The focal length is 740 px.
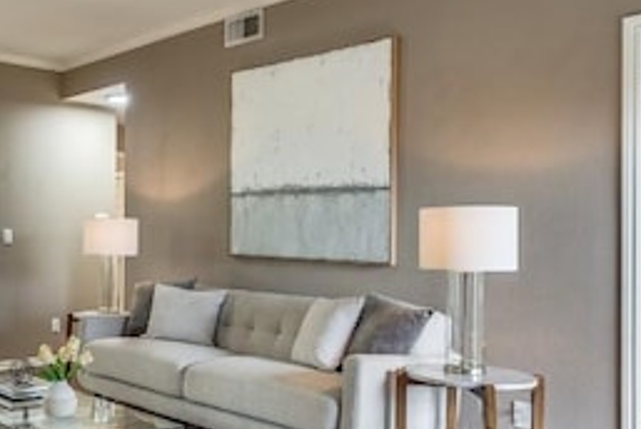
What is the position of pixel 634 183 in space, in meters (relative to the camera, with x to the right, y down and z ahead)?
(1.30, -0.13, 3.59)

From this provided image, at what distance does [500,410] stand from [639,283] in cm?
87

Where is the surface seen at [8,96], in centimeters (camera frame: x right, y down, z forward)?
(-280, -107, 621)

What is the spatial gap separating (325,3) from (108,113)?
3.22 metres

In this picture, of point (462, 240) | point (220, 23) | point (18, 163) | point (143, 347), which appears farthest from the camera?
point (18, 163)

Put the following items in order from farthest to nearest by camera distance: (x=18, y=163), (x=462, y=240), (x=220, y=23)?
(x=18, y=163), (x=220, y=23), (x=462, y=240)

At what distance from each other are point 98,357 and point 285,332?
1192mm

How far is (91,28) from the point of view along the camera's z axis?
5.52 meters

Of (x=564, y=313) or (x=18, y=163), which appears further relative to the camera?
(x=18, y=163)

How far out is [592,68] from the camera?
12.2 feet

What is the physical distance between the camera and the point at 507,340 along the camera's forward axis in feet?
13.0

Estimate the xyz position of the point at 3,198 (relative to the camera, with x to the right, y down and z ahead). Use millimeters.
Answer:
(-2824, -146, 6137)

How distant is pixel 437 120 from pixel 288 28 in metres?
1.30

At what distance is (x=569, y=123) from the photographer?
379 cm

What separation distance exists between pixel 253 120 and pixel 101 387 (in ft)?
6.65

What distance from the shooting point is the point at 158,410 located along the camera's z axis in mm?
4069

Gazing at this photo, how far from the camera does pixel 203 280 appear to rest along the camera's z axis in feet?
17.7

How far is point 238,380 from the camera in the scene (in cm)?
366

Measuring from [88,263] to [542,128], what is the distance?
4530 millimetres

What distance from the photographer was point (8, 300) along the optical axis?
6125mm

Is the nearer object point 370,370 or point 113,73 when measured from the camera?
point 370,370

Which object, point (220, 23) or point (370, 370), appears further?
point (220, 23)

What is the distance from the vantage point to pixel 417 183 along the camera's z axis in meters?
4.25
